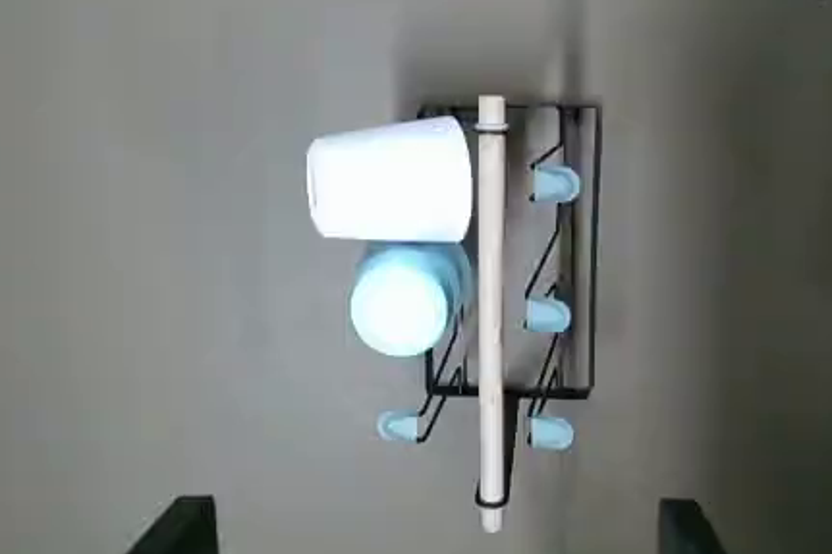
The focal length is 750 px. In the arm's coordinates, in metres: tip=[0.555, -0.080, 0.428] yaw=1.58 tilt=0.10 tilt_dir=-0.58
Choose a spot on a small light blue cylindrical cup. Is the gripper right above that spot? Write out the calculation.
Small light blue cylindrical cup: at (412, 288)
Spot straight below the gripper: (499, 263)
Error right in the image ~ -0.050 m
Error up in the image ~ -0.018 m
Image right, in the arm's axes = (cos(yaw), sin(yaw)) = (cos(1.58), sin(1.58)) = (-0.009, 1.000)
Image up, in the arm's axes = (-sin(yaw), cos(yaw)) = (-1.000, -0.009)
Move = error right * image right + error up * image up = -0.050 * (-0.009, 1.000) + (-0.018) * (-1.000, -0.009) = (0.018, -0.050) m
New position = tip + move = (0.555, -0.080) + (0.018, -0.050) = (0.573, -0.130) m
Length of the move = sqrt(0.018**2 + (-0.050)**2) = 0.053 m
Lined up (within 0.02 m)? 0.053 >= 0.02, so no
